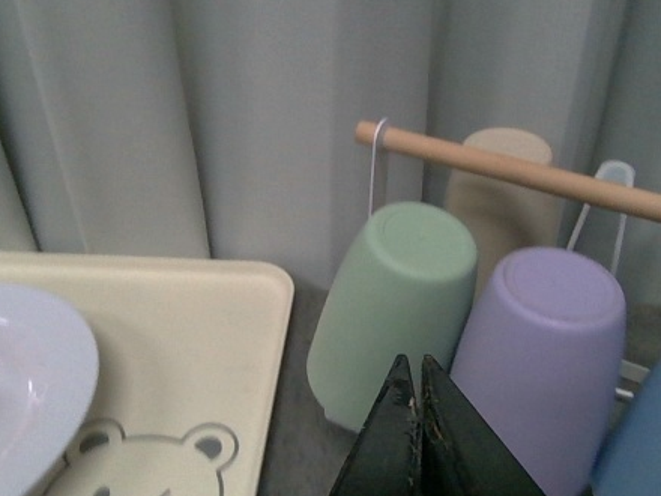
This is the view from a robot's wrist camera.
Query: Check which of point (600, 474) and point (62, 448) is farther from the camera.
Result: It would be point (62, 448).
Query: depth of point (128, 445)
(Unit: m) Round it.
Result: I'd estimate 0.37 m.
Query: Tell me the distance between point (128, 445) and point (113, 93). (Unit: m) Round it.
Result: Around 0.23 m, point to point.
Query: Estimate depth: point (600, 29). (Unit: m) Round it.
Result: Roughly 0.37 m from the viewpoint.
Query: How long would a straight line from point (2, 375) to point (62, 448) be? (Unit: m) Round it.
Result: Close to 0.10 m.
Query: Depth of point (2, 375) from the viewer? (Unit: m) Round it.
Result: About 0.42 m from the camera.
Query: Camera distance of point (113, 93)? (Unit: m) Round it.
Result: 0.41 m from the camera.
